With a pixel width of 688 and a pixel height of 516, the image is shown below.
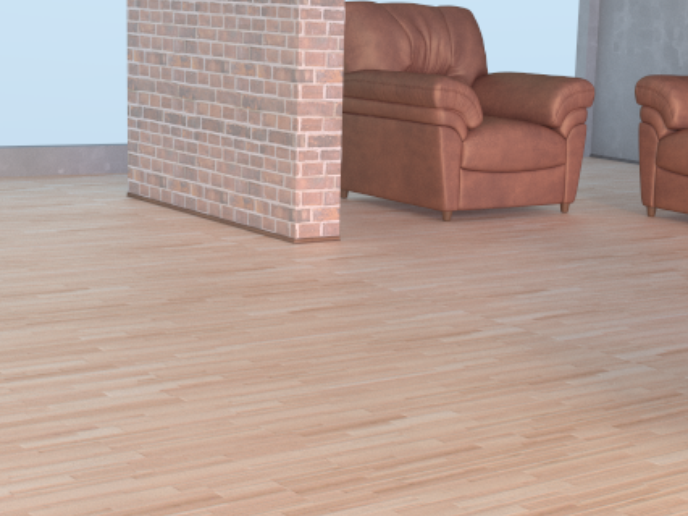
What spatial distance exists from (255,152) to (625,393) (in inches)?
102

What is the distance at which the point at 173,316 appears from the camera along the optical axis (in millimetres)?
4207

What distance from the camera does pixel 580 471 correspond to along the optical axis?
9.36 ft

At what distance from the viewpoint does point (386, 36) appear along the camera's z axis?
21.9 ft

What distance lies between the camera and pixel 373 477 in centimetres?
280

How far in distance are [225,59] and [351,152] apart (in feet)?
3.30

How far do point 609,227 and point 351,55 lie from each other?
1.43 meters

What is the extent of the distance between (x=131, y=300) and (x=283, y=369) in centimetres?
94

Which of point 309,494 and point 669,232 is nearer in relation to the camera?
point 309,494

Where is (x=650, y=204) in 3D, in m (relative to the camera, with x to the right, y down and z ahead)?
(1.42, -0.25, 6.55)

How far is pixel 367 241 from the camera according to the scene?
5624mm

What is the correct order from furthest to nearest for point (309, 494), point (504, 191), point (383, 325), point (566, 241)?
point (504, 191)
point (566, 241)
point (383, 325)
point (309, 494)

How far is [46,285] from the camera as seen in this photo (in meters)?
4.60

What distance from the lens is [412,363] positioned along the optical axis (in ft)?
12.2

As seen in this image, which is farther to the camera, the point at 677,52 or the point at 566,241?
the point at 677,52

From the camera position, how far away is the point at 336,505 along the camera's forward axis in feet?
8.67

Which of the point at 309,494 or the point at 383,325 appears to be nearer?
the point at 309,494

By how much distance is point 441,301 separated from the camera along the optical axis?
4510 millimetres

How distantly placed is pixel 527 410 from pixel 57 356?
3.98ft

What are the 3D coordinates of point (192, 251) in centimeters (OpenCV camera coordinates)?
(-54, -2, 529)

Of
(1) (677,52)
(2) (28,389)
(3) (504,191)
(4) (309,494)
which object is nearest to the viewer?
(4) (309,494)

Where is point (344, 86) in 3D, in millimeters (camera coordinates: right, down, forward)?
(9, -775, 6580)

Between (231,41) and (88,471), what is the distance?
3.24 meters
